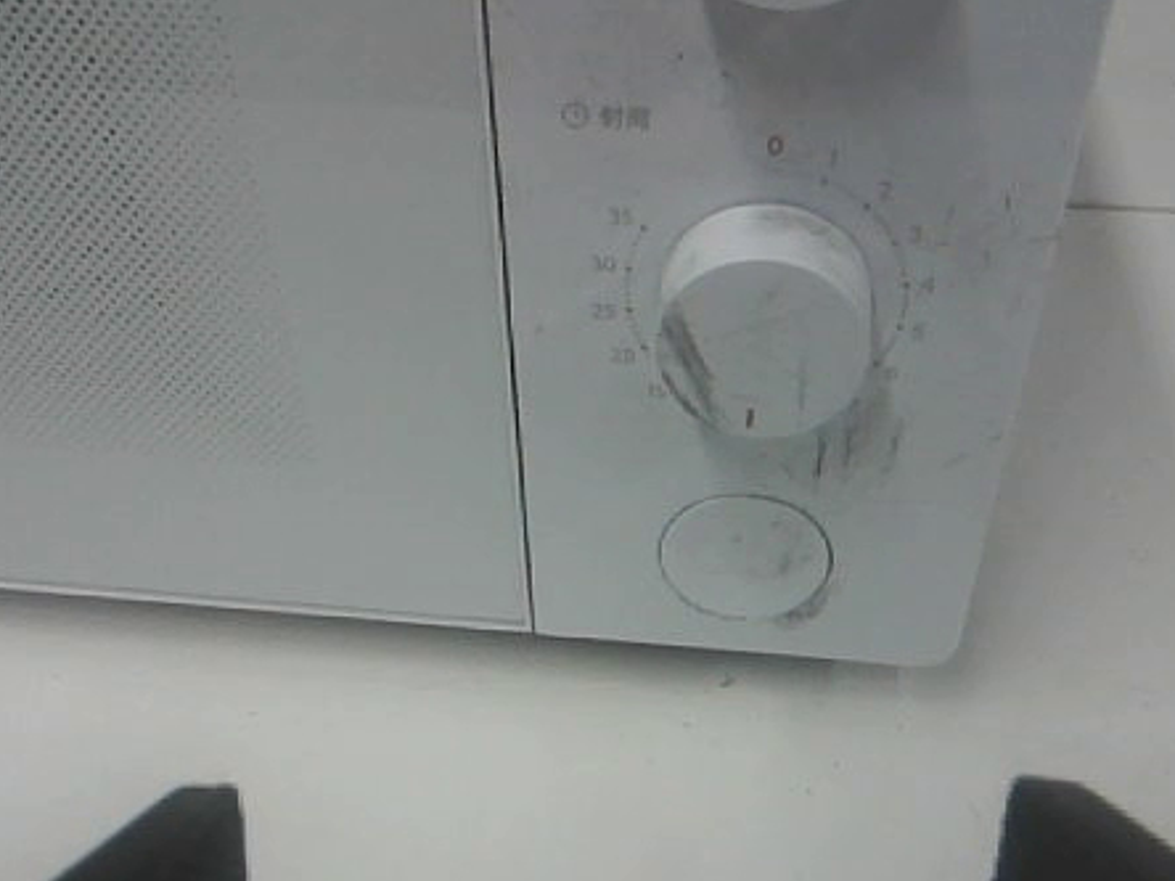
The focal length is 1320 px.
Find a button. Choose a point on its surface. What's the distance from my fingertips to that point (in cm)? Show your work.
Where the fingertips would meet: pixel (621, 876), depth ~ 12.0 cm
Button: pixel (739, 556), depth ~ 27.3 cm
Forward = object depth - fingertip depth = 27.3 - 12.0 = 15.3 cm
Right of the fingertips ~ 2.5 cm
Down from the fingertips ~ -2.6 cm
Total distance = sqrt(forward**2 + right**2 + down**2) = sqrt(15.3**2 + 2.5**2 + (-2.6)**2) = 15.7 cm
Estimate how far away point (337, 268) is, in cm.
24.1
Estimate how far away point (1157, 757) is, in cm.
29.2
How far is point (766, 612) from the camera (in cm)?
28.2
